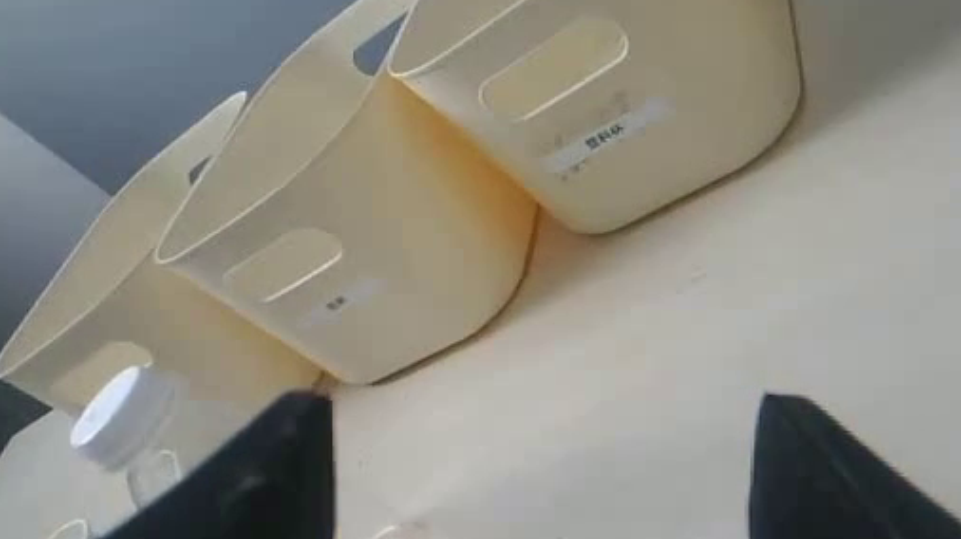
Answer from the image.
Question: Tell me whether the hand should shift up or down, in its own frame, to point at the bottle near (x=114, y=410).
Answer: down

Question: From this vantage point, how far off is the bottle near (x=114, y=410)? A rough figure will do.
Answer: approx. 35 centimeters

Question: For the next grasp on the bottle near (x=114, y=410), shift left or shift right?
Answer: left

